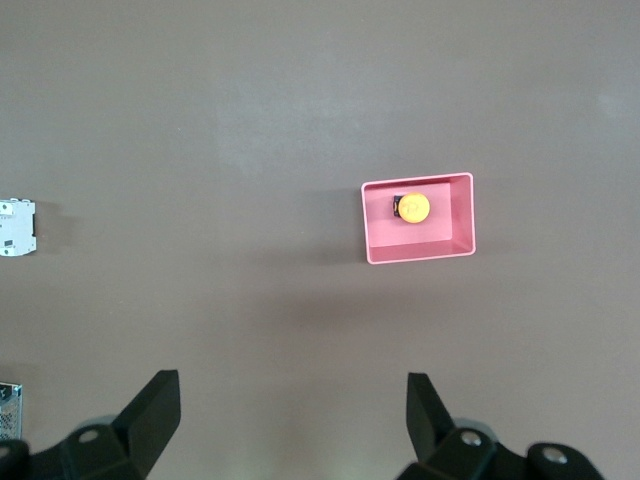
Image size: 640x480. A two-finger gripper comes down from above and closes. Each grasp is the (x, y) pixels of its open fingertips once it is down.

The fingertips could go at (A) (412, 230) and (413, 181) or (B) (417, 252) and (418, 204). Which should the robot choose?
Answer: A

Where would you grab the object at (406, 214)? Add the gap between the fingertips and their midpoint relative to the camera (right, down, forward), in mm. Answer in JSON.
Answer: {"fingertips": [[401, 227], [416, 184]], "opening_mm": 60, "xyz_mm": [115, -47, 517]}

